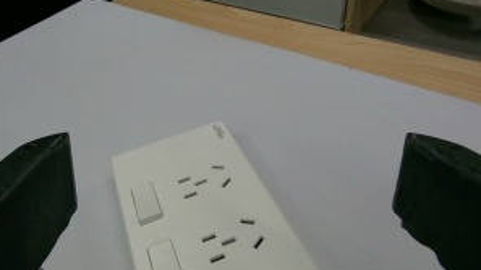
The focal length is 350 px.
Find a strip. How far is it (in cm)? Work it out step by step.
Pixel: (216, 241)
Edge pixels: (132, 253), (285, 218)
Apparent size = sqrt((285 - 132)^2 + (253 - 218)^2) = 157 px
True size ≈ 8.5 cm
Distance = focal length * true size / apparent size = 350 * 8.5 / 157 = 18.9 cm
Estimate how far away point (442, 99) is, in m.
0.279
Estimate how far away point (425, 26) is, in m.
1.478
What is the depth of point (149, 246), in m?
0.190
